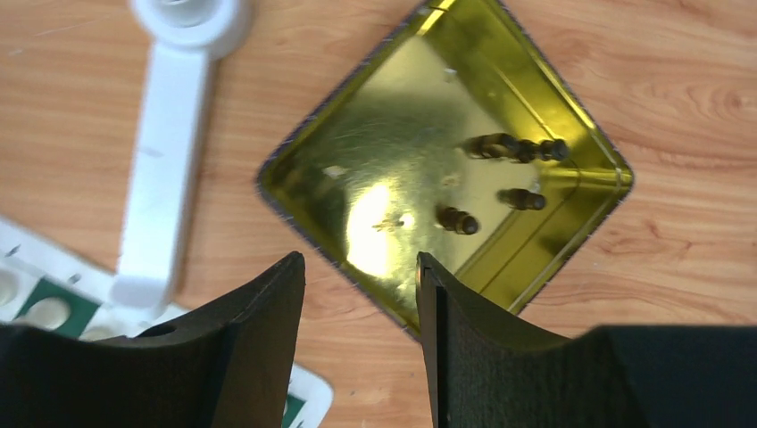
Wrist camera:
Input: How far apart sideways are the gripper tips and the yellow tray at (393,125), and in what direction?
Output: Right by 0.7 inches.
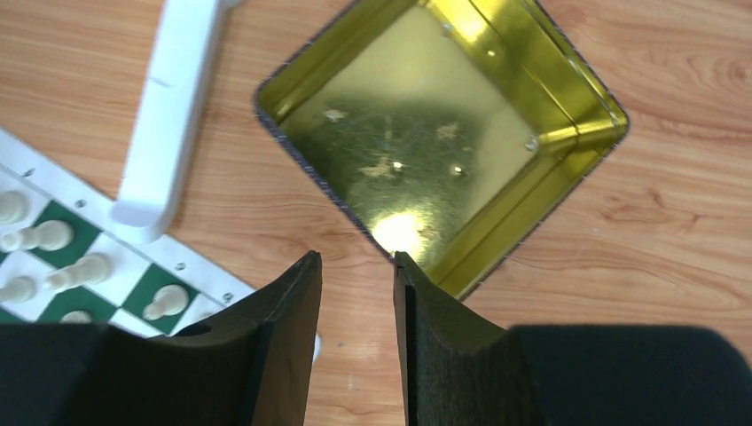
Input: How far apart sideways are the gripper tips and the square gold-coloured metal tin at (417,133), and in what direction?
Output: Right by 1.5 inches.
